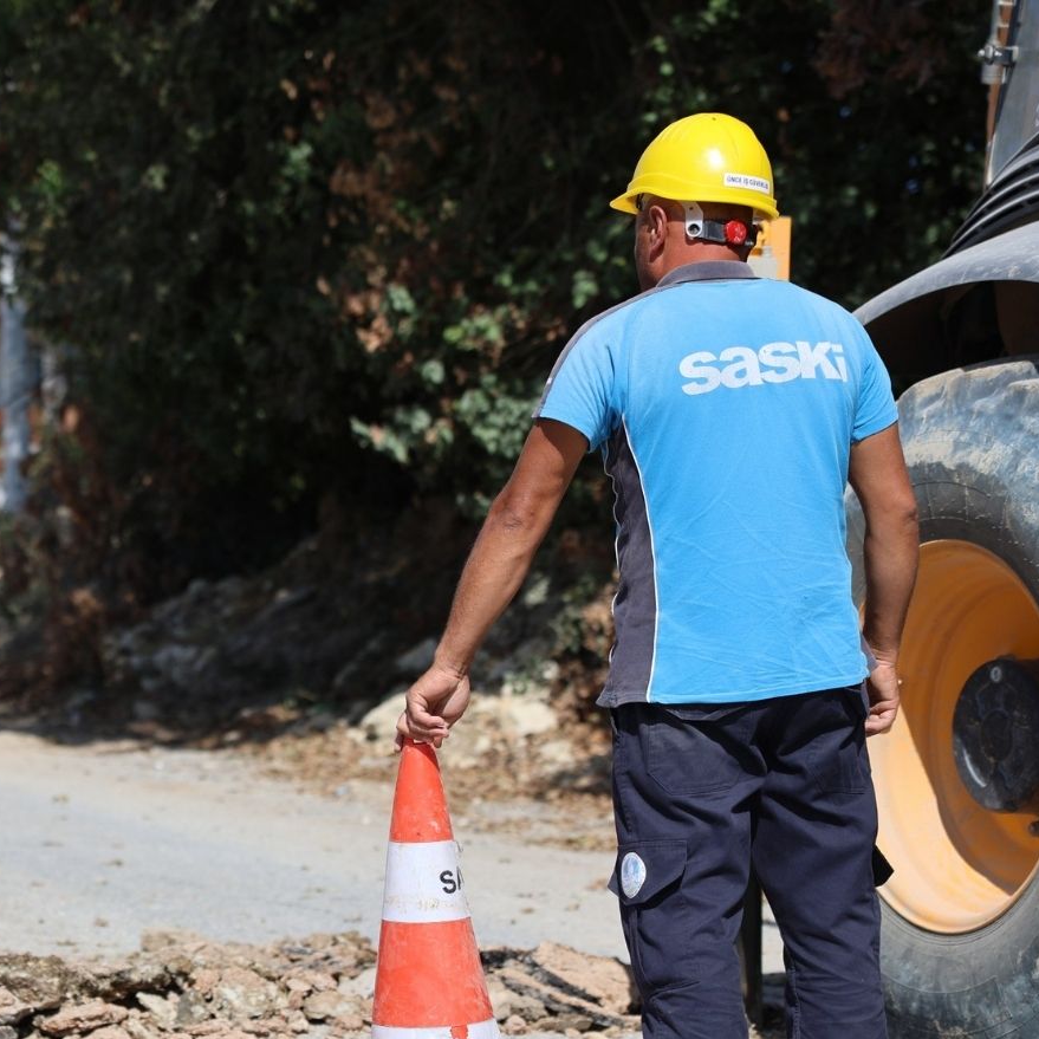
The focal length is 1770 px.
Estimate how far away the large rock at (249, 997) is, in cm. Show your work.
Edge pixels: (213, 994), (278, 994)
Physical size ≈ 18.4 cm
Size in pixels = 278 - 213 = 65 px
Depth = focal length × physical size / size in pixels = 1770 × 18.4 / 65 = 501.0 cm
